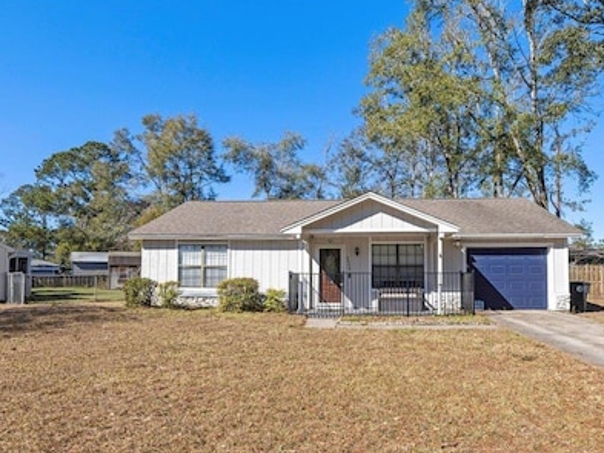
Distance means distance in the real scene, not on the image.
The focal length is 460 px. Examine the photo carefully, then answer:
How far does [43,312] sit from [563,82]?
1011 inches

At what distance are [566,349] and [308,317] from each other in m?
7.53

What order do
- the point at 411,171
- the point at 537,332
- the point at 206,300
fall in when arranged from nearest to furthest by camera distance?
the point at 537,332 < the point at 206,300 < the point at 411,171

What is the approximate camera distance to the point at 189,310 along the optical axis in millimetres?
15668

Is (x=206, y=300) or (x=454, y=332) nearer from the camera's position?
(x=454, y=332)

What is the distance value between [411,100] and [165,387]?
2400 centimetres

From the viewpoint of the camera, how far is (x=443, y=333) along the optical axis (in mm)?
10459

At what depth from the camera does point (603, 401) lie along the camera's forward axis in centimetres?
511

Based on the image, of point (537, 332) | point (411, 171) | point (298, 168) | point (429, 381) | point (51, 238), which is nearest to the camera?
point (429, 381)

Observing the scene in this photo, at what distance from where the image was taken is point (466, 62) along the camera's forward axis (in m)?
25.9

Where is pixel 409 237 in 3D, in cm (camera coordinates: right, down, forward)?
(360, 38, 1521)

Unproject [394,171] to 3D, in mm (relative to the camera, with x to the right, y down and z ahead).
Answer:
(7244, -4228, 36043)

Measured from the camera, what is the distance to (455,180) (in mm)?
29078

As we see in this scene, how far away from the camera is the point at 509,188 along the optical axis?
2731 cm

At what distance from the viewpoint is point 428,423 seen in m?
4.58

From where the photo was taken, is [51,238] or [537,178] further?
[51,238]

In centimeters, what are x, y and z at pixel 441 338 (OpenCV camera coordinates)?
(307, 247, 980)

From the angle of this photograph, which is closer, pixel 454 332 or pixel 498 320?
pixel 454 332

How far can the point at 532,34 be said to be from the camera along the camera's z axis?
983 inches

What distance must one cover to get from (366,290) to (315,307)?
1815 mm

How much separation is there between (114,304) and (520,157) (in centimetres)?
2145

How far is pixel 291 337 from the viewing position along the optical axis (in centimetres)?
1026

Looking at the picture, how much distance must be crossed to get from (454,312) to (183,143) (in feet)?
116
